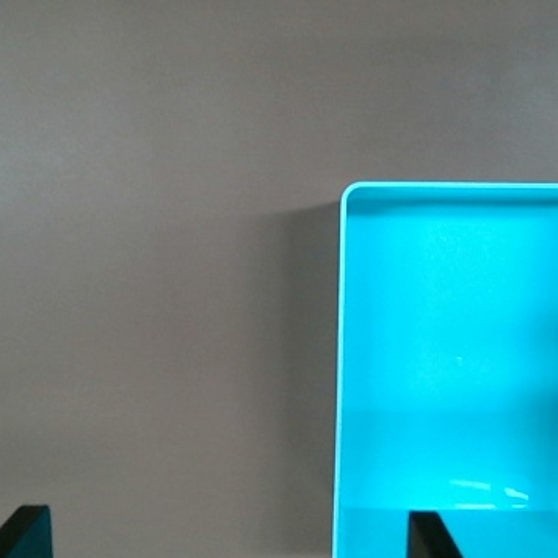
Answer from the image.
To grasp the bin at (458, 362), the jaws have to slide right.
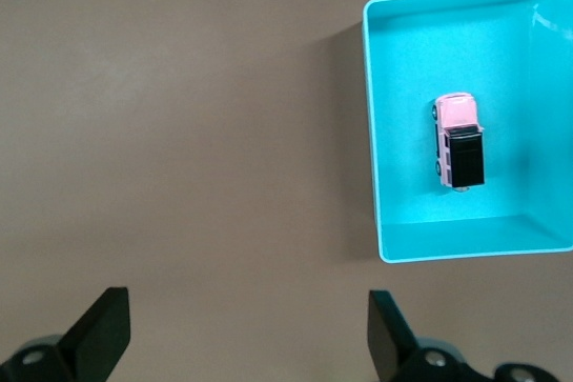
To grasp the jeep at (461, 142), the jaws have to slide right.
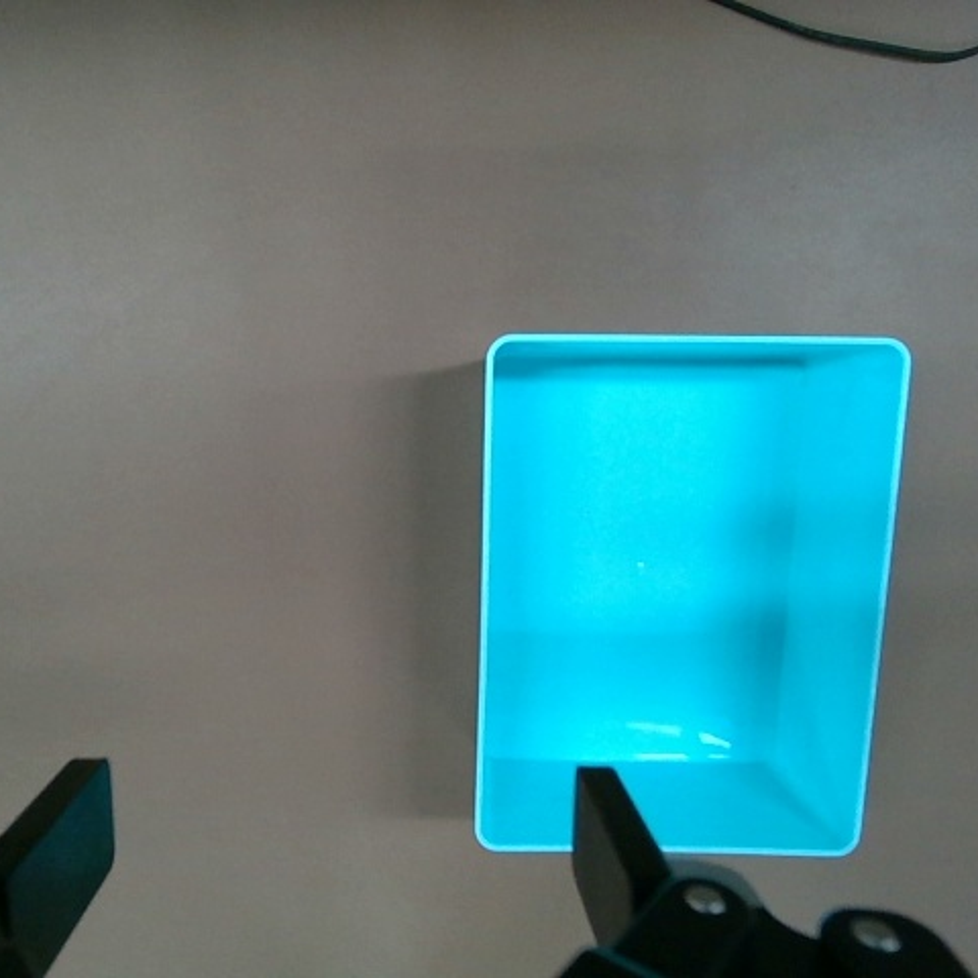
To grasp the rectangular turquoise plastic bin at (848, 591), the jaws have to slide right.
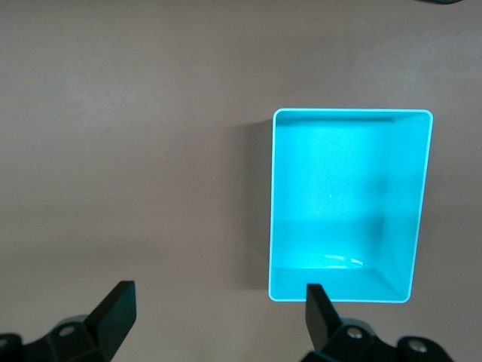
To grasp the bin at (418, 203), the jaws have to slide right.
